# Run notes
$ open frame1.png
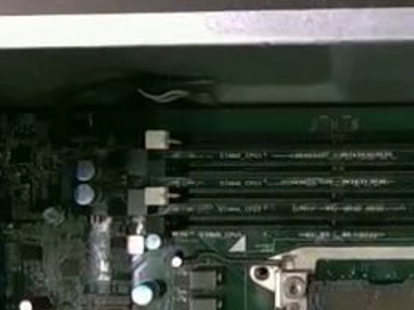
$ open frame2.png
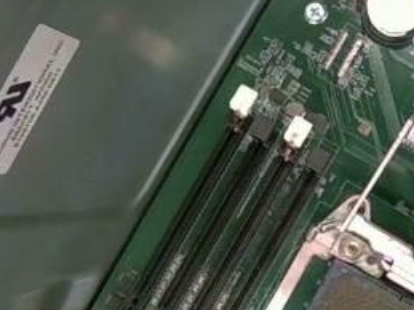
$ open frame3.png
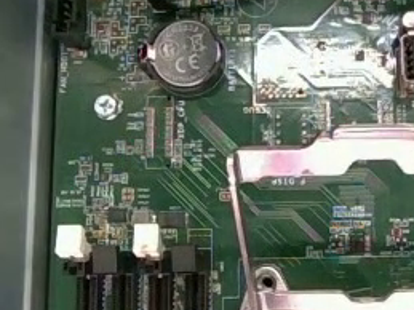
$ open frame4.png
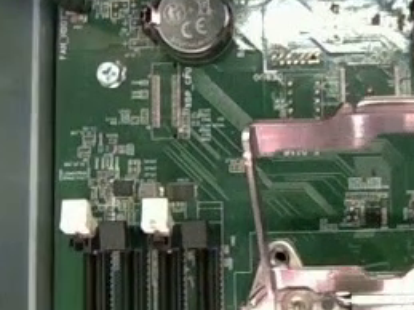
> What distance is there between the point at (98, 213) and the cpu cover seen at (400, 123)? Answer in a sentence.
It's about 97 mm.
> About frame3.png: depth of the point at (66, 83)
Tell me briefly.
Around 200 mm.
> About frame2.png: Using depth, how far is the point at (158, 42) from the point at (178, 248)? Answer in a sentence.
My estimate is 83 mm.
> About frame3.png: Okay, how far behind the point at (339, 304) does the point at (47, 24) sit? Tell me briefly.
Close to 31 mm.
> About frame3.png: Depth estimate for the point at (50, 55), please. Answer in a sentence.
The depth is 200 mm.
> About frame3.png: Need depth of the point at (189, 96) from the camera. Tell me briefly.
Somewhere near 190 mm.
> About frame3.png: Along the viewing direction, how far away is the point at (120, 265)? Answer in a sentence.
I'd say 175 mm.
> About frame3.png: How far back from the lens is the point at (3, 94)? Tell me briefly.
About 178 mm.
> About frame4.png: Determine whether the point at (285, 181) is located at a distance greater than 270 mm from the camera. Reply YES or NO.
NO
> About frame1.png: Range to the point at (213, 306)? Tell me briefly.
Approximately 237 mm.
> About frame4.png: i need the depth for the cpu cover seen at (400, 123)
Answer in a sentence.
That's 115 mm.
